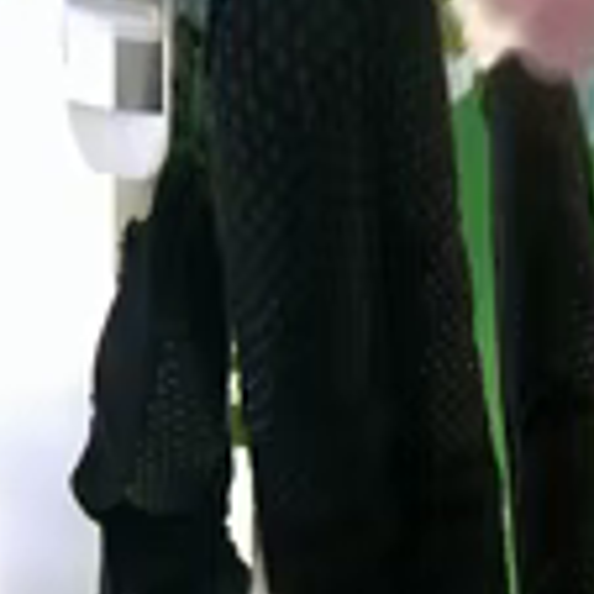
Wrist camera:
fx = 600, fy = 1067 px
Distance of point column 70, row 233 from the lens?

Approx. 308.0cm

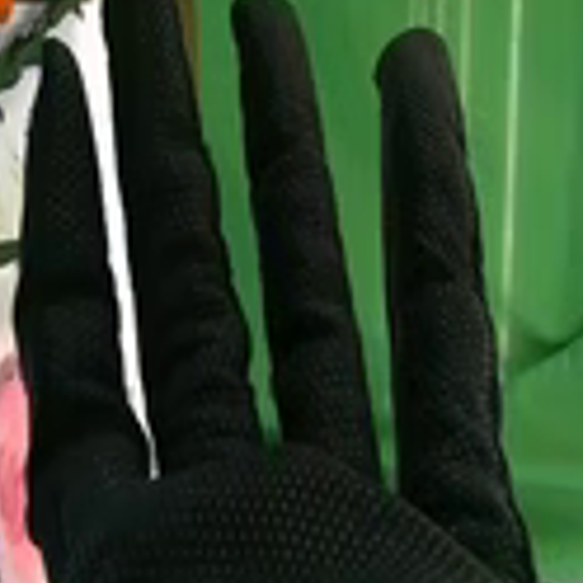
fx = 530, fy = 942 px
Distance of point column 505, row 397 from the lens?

Approx. 125.2cm

